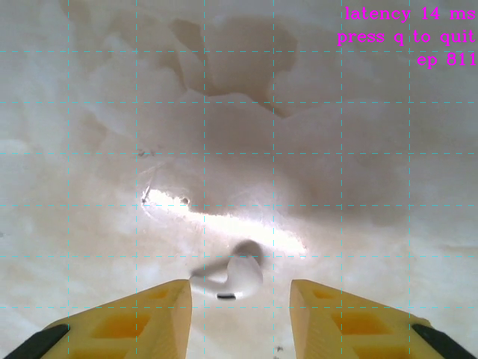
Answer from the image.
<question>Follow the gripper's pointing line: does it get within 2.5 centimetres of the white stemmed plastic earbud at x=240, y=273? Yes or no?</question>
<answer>yes</answer>
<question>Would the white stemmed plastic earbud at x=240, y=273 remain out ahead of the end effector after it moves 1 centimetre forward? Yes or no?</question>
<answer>yes</answer>
